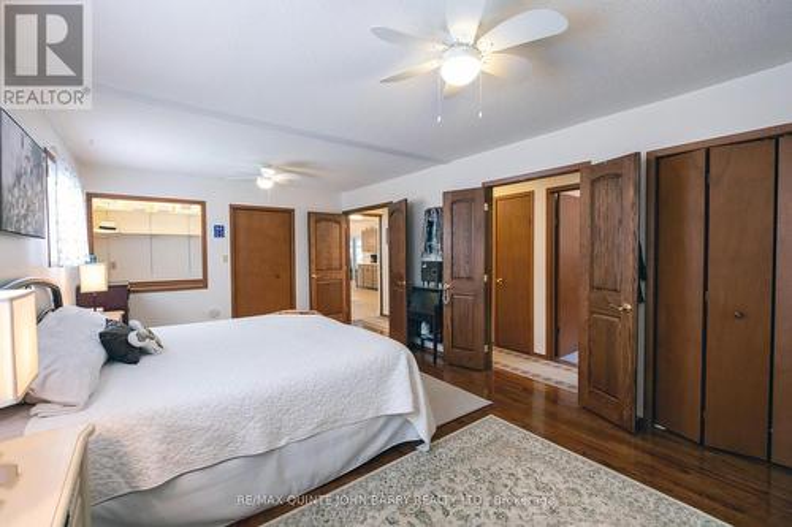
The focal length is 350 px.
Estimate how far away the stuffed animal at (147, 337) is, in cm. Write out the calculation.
Opposite edges: (128, 326), (162, 350)
Real size ≈ 25.5 cm
Size in pixels = √((162 − 128)² + (350 − 326)²) = 42 px
Depth = focal length × real size ÷ size in pixels = 350 × 25.5 ÷ 42 = 212.5 cm
